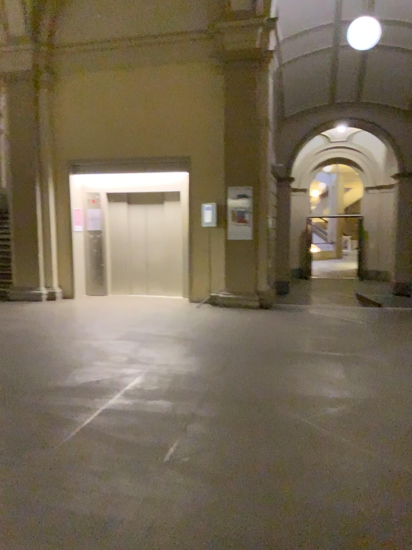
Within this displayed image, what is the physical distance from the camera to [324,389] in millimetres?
3885

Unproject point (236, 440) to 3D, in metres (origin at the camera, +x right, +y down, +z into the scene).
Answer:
(0.20, 1.10, 2.95)

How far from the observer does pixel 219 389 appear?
3.90 metres

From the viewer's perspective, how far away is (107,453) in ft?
9.12

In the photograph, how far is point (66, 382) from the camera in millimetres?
4031

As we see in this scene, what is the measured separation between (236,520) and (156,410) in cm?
137

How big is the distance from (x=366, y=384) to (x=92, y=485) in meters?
2.55

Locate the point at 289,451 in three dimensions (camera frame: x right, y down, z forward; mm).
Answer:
(520, 1118, 2812)

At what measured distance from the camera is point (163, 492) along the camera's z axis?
93.9 inches

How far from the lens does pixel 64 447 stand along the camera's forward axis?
113 inches

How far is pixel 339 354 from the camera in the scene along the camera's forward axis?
488cm

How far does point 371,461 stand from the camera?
8.82 ft

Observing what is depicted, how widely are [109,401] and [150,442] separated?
0.79 m

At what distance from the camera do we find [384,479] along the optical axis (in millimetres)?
2500

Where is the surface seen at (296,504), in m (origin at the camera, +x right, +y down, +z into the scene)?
(0.45, 1.17, 2.28)
